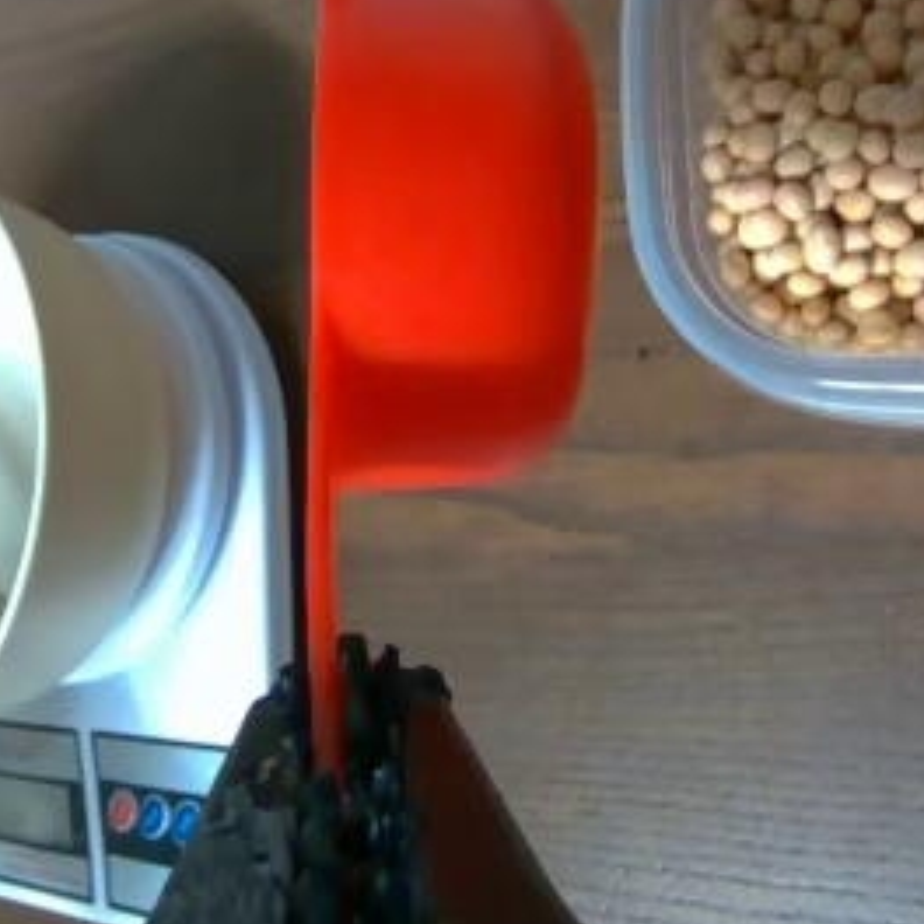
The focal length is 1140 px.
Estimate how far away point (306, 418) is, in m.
0.347
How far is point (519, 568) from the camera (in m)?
0.299
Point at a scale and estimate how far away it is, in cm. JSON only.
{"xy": [89, 768], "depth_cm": 36.0}
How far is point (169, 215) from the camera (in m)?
0.395
